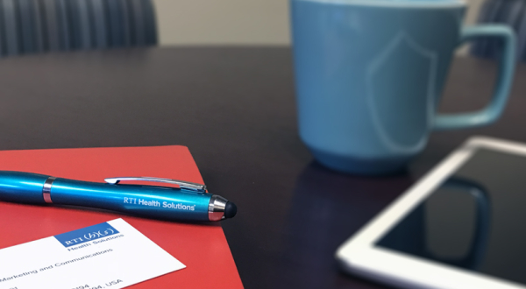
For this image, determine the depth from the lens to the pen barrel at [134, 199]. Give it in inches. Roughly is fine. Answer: 13 in.
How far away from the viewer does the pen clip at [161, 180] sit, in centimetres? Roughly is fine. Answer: 34 cm.
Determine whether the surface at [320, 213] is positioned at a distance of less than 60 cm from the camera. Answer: Yes.
